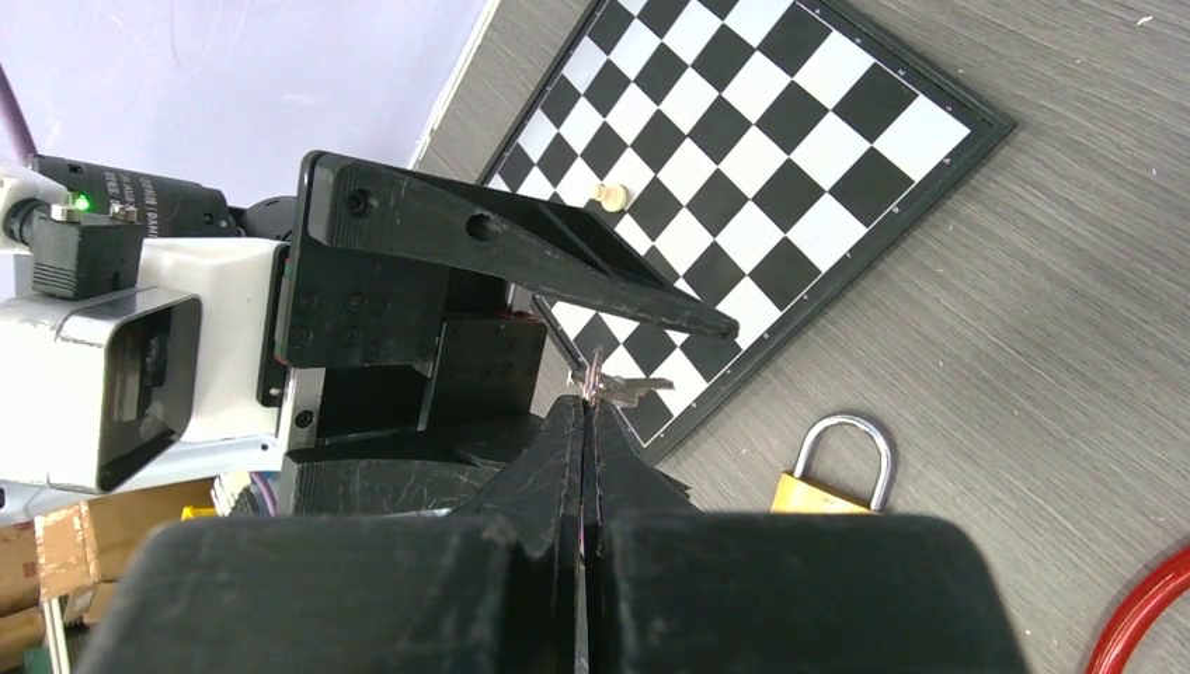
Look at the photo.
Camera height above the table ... 40 centimeters
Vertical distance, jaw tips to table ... 28 centimeters
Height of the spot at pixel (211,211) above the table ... 31 centimeters
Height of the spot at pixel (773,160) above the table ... 2 centimeters
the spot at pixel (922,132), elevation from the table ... 2 centimeters
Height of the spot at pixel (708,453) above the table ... 0 centimeters
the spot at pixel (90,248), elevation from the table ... 36 centimeters
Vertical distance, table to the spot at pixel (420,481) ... 29 centimeters
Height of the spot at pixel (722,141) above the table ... 2 centimeters
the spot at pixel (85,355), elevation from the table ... 37 centimeters
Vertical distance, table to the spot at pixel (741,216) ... 2 centimeters
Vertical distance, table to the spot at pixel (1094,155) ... 0 centimeters
